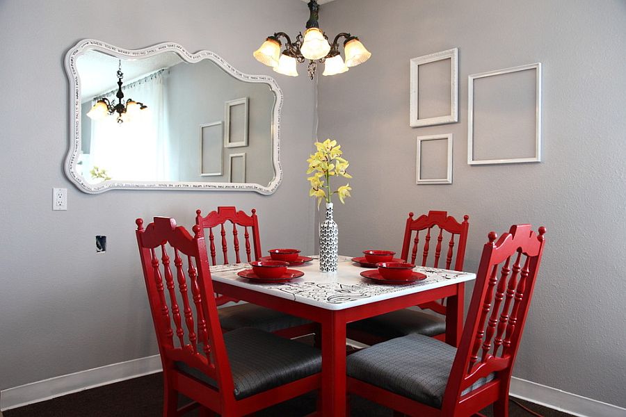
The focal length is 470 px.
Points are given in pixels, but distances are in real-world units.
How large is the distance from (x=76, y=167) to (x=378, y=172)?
193 centimetres

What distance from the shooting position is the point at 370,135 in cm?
339

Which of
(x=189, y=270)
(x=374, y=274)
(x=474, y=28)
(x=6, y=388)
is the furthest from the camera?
(x=474, y=28)

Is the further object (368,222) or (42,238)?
(368,222)

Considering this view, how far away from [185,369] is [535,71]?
230 centimetres

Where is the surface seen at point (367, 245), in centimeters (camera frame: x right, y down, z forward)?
(40, 27, 343)

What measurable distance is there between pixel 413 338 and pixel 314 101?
232cm

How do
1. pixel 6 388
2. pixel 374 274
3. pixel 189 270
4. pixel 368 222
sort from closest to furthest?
pixel 189 270, pixel 374 274, pixel 6 388, pixel 368 222

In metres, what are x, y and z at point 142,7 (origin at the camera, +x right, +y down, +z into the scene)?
(-1.01, -1.19, 2.77)

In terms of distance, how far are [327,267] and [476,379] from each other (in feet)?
2.66

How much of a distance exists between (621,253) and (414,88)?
1.53 metres

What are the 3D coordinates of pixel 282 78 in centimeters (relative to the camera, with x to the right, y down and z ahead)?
(-23, -99, 354)

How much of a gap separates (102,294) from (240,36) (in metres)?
1.93

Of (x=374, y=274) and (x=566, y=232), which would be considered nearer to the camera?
(x=374, y=274)

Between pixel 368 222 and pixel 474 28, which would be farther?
pixel 368 222

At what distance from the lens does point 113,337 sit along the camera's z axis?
8.99 feet

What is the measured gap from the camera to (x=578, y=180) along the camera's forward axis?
2.41 m

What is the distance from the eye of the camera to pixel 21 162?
94.3 inches

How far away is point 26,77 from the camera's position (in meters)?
2.39

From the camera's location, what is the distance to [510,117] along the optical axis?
2635 millimetres

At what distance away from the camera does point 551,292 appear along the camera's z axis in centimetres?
252

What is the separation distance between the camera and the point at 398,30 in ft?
10.5

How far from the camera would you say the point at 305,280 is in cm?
195
